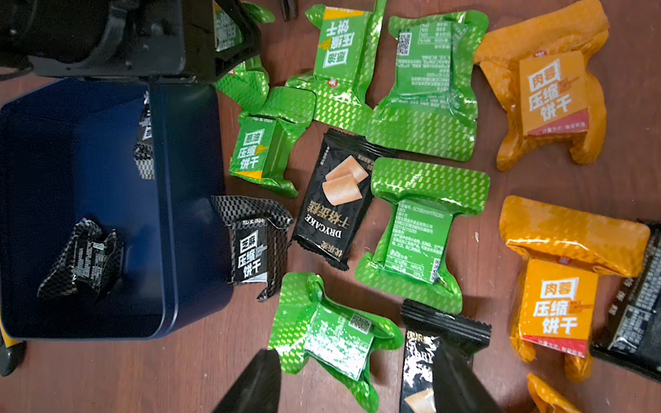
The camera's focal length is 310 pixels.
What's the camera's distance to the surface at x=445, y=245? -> 17.8 centimeters
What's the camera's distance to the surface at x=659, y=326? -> 13.8 centimeters
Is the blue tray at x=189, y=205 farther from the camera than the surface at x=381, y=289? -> yes
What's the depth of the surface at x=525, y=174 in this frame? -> 17.4 centimeters
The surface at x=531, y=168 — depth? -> 17.3 centimeters
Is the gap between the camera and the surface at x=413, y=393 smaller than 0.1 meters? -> no
